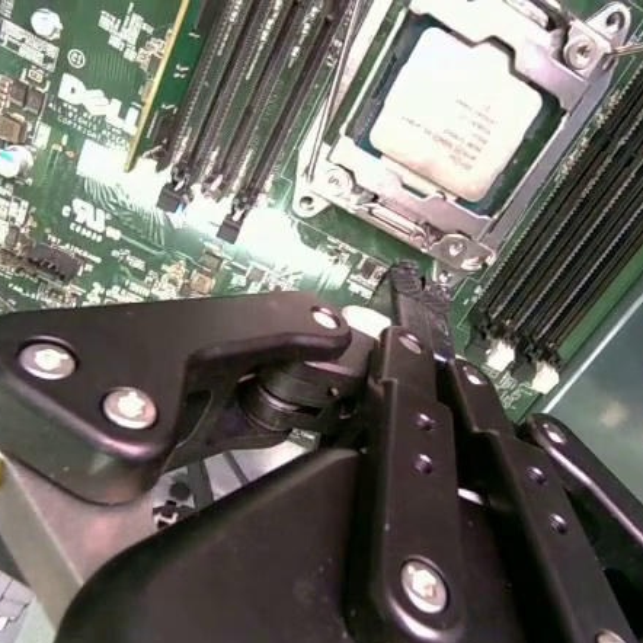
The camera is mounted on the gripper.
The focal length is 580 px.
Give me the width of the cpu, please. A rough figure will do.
That'd be about 43mm.
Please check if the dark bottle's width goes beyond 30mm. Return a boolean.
I can't see the dark bottle here.
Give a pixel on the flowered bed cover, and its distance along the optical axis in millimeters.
No flowered bed cover in view, so I can't say.
